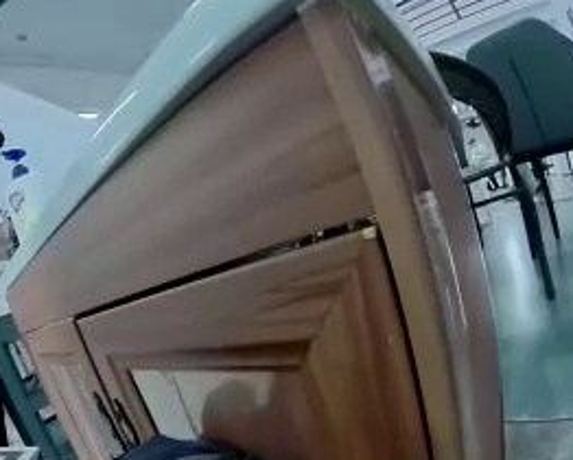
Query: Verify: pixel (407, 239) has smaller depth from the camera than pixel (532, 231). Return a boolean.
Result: true
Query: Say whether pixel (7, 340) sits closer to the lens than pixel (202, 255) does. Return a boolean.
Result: false
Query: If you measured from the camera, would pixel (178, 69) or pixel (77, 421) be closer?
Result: pixel (178, 69)
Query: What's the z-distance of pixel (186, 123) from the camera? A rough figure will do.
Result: 0.14 metres
